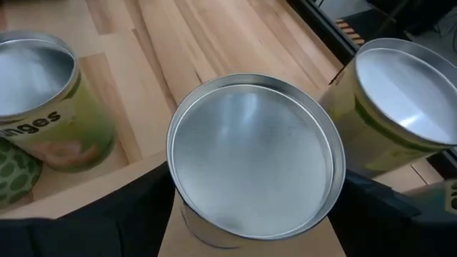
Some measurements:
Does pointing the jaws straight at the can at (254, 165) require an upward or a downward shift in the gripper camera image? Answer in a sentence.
Head up to aim at the can at (254, 165).
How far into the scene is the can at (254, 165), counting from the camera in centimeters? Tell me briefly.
8.7 centimeters.
